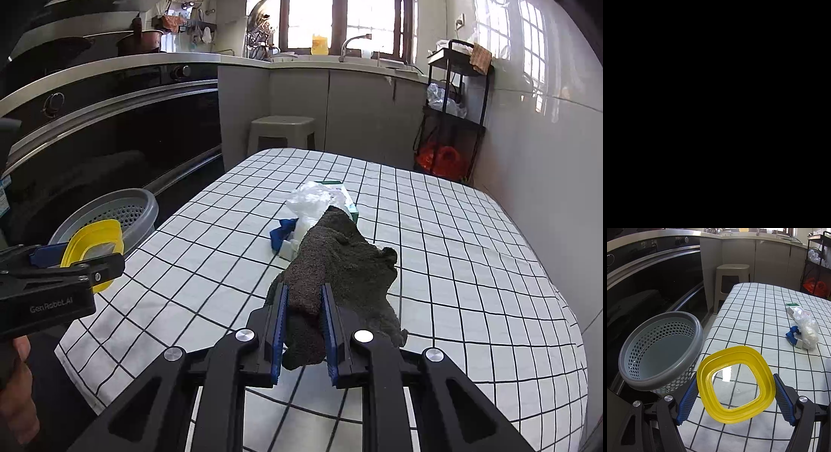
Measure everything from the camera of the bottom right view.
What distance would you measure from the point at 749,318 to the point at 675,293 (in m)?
0.449

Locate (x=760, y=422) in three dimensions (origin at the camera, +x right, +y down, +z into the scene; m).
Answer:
(0.059, 0.125, 0.142)

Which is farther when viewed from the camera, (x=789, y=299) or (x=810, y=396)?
(x=789, y=299)

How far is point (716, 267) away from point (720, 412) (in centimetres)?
108.0

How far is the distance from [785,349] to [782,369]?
0.190ft

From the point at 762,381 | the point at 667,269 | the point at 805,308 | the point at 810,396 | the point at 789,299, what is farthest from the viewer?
the point at 667,269

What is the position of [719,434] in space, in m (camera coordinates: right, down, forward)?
(-0.005, 0.139, 0.136)

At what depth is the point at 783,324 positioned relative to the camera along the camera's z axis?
0.305 m

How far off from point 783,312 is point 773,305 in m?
0.056

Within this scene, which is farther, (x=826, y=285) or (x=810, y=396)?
(x=826, y=285)

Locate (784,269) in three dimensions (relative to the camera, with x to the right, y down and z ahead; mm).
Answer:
(638, -745, 929)

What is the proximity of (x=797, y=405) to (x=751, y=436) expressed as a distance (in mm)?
117

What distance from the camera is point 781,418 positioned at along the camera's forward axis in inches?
5.45

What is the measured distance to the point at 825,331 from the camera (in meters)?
0.265

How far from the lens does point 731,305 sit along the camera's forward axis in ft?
1.312

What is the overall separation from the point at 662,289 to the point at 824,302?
804 millimetres

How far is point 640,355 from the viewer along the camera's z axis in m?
0.350

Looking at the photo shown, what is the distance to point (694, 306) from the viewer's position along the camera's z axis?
2.631 feet

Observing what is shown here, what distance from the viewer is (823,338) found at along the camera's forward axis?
246mm

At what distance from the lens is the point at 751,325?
0.312 meters

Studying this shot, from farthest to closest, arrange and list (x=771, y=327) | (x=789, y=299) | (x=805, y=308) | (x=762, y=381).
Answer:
(x=789, y=299) > (x=805, y=308) > (x=771, y=327) > (x=762, y=381)

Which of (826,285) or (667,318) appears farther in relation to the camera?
(826,285)

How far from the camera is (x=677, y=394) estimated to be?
82 mm
